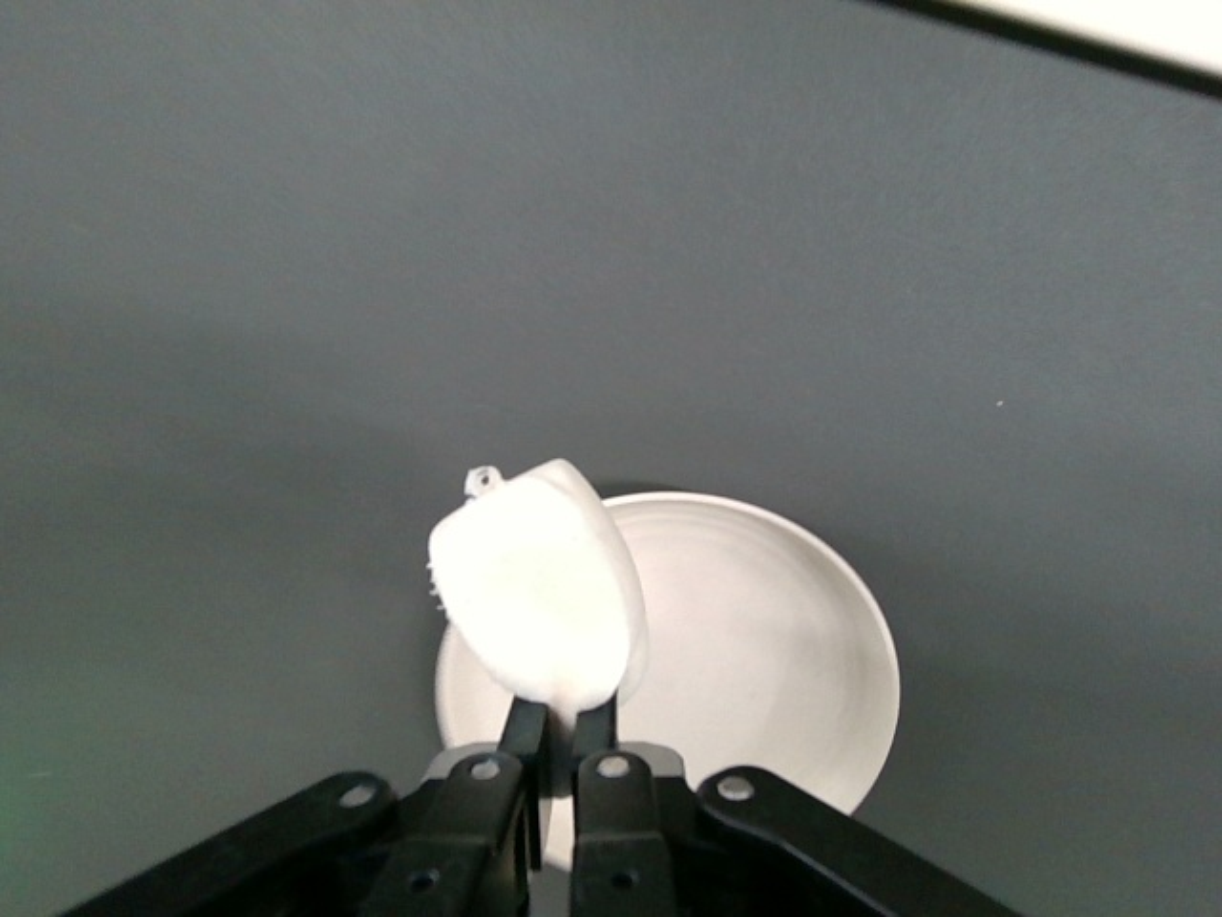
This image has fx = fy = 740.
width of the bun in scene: 4 cm
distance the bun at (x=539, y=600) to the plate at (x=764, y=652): 20 cm
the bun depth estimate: 16 cm
